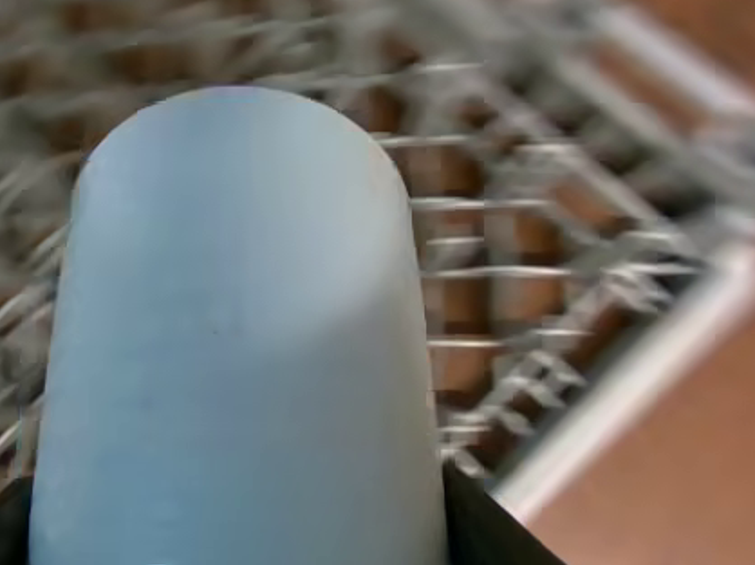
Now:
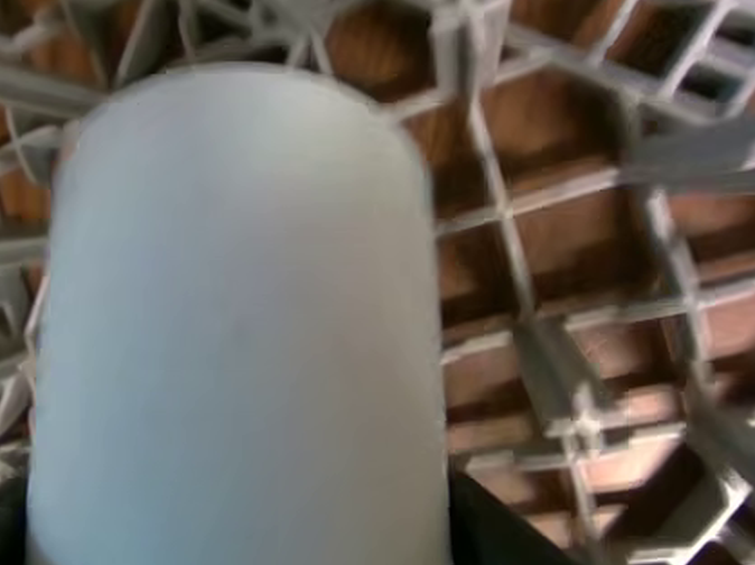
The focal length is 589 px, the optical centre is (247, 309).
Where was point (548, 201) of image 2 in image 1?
[448, 208]
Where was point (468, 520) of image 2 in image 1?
on the gripper
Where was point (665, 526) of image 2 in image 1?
[469, 409]
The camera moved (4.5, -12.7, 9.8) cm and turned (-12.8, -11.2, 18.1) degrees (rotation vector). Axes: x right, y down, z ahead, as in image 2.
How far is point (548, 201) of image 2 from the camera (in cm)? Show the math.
Same point in image 1: (448, 208)
Lens distortion: small
Corrected for the turn = (448, 208) rotated by (12.8, 11.2, -18.1) degrees = (536, -40)
Shift in y = -40 - 201 = -241 px
Pixels from centre = -40 - 309 = -349 px
Depth = (focal length * move down - pixels from centre * move ahead) / shift = (589 * (-12.7) - (-349) * 9.8) / (-241) = (-7480.3 - (-3420.2)) / (-241) = -4060.1 / (-241) = 16.8 cm
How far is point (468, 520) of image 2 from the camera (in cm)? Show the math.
Same point in image 1: it moves with the camera, so can't triangulate
Estimated depth: about 8.6 cm
